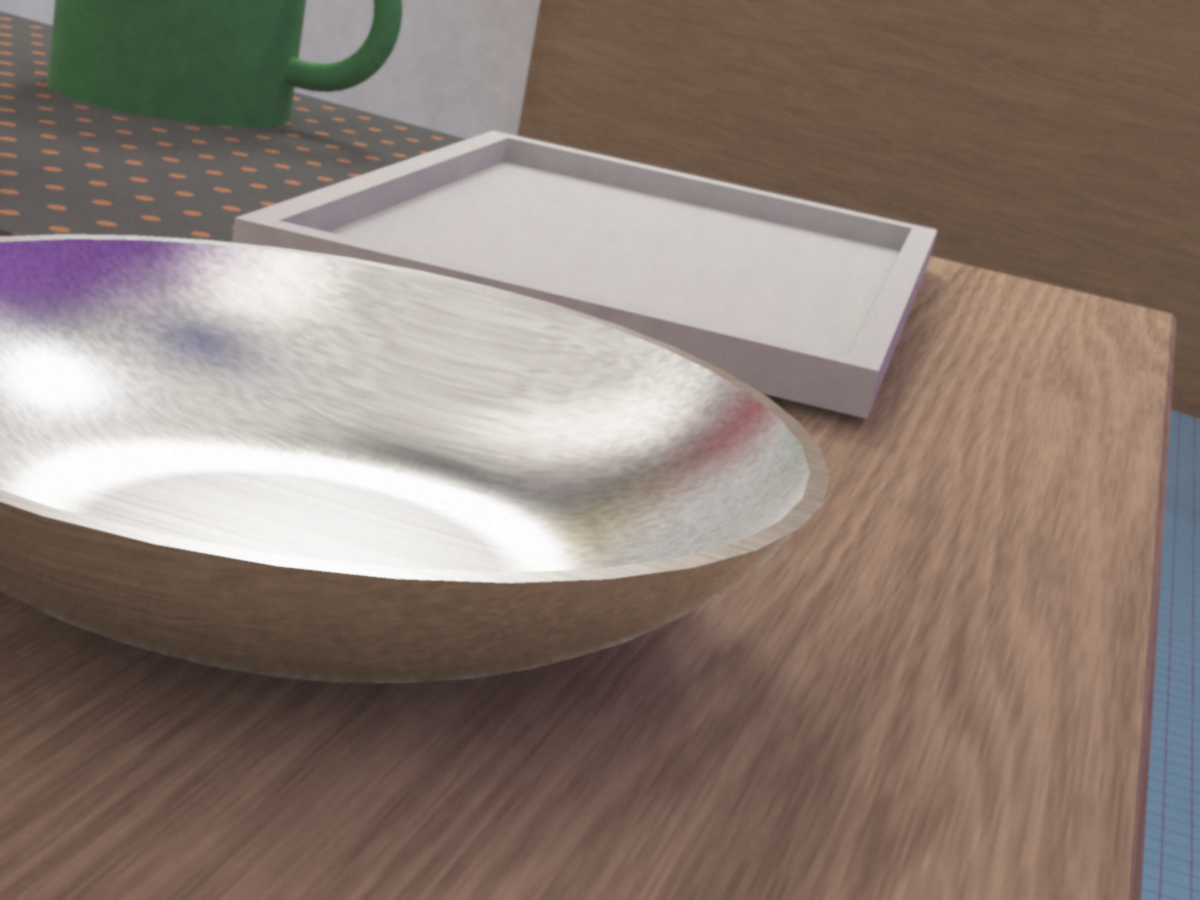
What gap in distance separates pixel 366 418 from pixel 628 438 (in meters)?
0.049

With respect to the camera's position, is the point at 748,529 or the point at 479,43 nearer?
the point at 748,529

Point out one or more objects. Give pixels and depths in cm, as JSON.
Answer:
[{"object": "bowl", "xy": [364, 463], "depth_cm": 32.8}]

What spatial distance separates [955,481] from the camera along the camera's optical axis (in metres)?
0.402

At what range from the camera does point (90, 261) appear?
327 millimetres

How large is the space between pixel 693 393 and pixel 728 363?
11.1 centimetres

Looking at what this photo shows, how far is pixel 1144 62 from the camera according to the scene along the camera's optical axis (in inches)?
153.10

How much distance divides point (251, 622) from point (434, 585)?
0.022 meters

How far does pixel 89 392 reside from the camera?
1.037ft

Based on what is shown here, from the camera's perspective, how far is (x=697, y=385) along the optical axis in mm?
321

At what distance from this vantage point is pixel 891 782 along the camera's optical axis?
25.8 cm

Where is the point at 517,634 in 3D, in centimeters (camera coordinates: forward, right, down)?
(22.5, -1.0, 2.2)

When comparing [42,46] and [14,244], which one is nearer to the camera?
[14,244]

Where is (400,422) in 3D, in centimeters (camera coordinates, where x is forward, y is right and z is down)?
(33.6, -3.6, -0.5)

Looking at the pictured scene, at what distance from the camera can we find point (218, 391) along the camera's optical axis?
331 mm

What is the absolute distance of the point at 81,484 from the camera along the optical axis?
29.6 cm

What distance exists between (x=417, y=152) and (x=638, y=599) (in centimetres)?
44.7

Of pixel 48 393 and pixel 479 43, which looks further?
pixel 479 43
